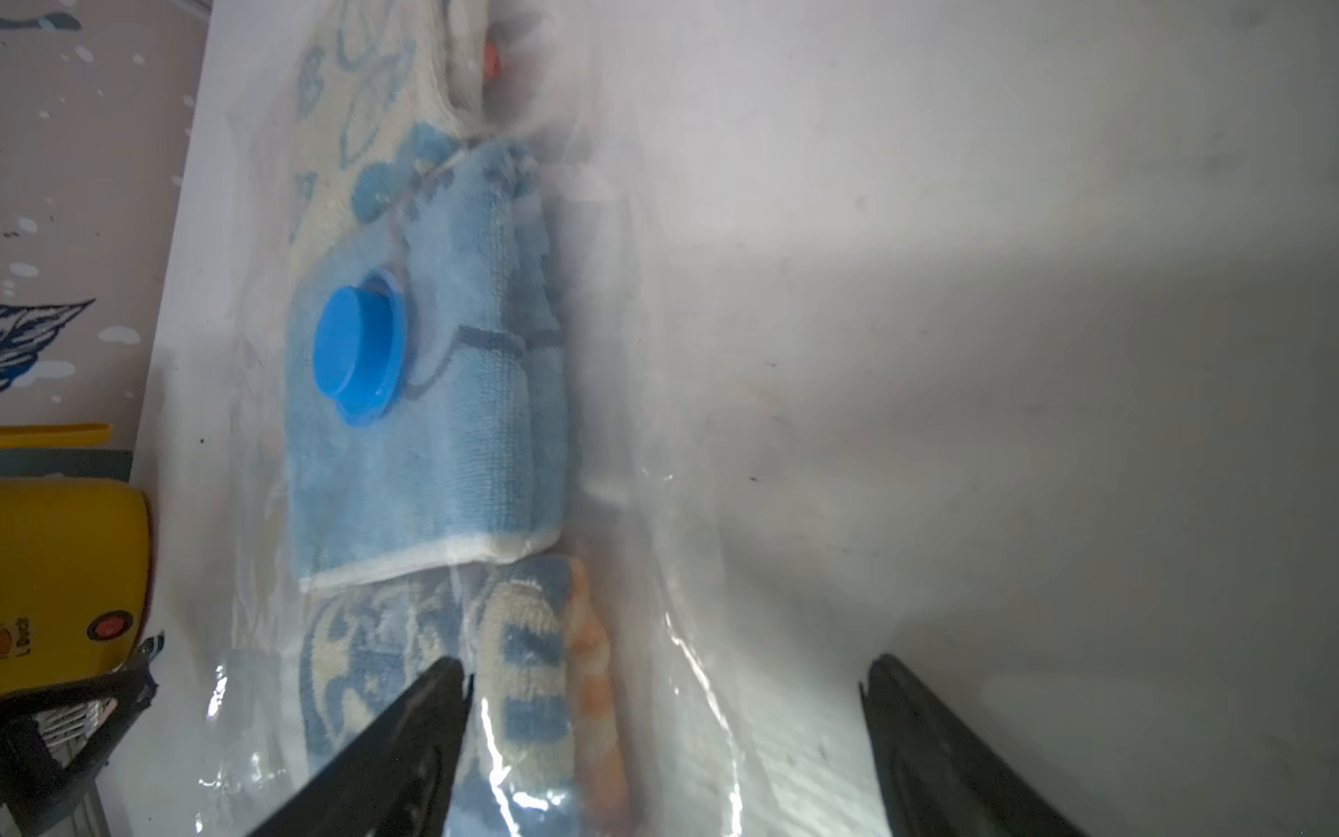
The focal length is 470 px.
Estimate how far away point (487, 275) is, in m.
0.135
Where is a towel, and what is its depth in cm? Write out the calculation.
Pixel: (434, 486)
Opposite edges: (405, 200), (436, 566)
Size in the image = √((436 − 405)² + (566 − 200)²) = 367 px
Actual size ≈ 11.5 cm
Distance = focal length × actual size / size in the image = 470 × 11.5 / 367 = 14.7 cm
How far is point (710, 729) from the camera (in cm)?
11.7
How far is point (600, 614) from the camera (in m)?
0.138
